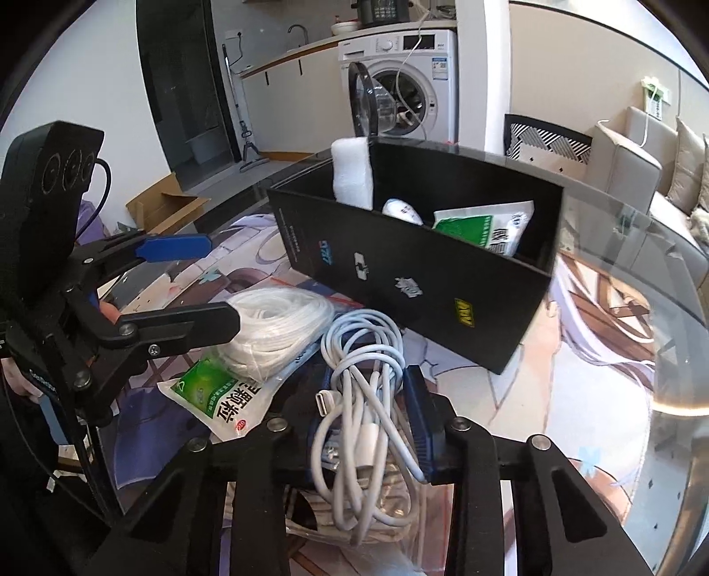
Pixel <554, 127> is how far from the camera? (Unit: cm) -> Approximately 99.1 centimetres
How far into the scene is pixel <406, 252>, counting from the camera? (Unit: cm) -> Approximately 12.6 centimetres
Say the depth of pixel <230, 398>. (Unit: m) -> Approximately 0.110 metres
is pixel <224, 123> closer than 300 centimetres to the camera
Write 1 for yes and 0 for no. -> 1
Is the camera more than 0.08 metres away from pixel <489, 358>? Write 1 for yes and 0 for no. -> 1
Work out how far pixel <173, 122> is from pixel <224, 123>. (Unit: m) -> Approximately 0.696 metres
